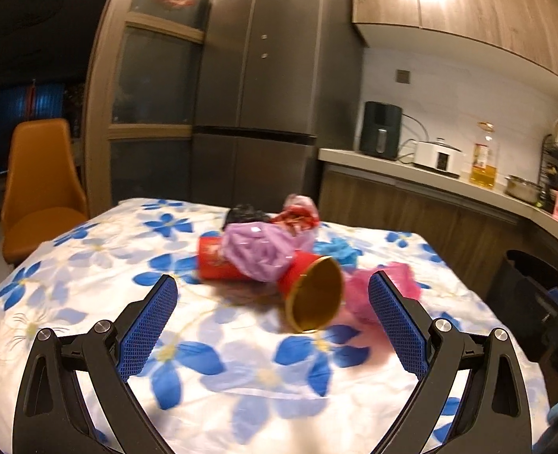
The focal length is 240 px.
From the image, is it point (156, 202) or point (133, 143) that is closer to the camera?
point (156, 202)

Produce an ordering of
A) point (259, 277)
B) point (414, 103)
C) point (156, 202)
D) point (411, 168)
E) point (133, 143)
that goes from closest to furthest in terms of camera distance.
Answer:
point (259, 277), point (156, 202), point (411, 168), point (133, 143), point (414, 103)

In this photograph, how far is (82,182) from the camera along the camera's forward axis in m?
0.842

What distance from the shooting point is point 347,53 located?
3.151 ft

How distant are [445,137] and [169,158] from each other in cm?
160.9

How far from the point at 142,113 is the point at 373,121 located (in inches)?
47.13

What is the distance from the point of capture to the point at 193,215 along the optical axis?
49.2cm

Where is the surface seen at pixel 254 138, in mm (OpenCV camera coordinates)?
(-105, -383, 995)

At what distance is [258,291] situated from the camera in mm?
291

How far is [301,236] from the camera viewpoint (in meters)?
0.331

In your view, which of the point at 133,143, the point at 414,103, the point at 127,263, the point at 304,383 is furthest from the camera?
the point at 414,103

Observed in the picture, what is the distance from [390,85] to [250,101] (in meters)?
0.911

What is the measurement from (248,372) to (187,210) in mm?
419

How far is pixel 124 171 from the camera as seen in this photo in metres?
1.000

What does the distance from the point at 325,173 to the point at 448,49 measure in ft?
3.497

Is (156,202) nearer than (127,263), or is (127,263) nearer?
(127,263)

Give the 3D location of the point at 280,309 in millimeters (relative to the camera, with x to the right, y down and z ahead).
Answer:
(2, 94, 266)

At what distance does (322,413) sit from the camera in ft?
0.485

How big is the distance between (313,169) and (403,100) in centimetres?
82.2

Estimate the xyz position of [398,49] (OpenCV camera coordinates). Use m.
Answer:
(0.762, -1.083, 1.055)

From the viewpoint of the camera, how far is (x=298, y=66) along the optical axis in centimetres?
79.5

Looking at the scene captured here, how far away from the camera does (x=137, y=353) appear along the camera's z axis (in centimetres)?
6.8

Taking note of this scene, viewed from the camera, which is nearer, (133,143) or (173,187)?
(133,143)
